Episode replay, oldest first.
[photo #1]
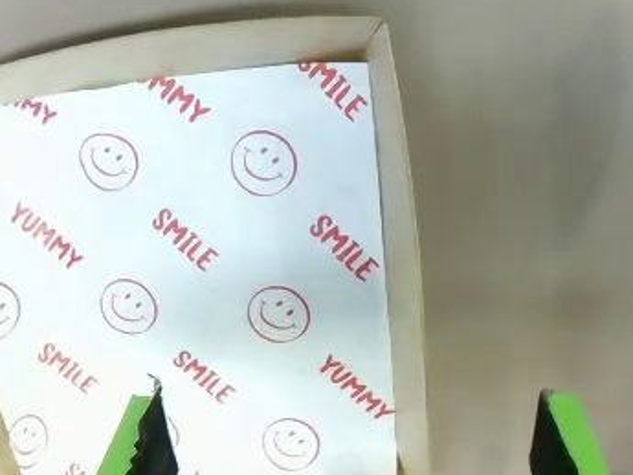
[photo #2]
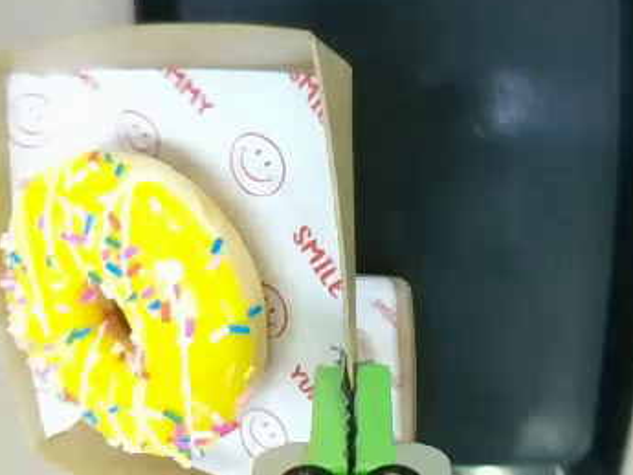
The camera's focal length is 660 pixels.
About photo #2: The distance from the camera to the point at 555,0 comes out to 33 cm.
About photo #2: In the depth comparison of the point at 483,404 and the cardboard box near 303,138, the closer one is the cardboard box near 303,138.
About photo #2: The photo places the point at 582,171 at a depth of 35 cm.
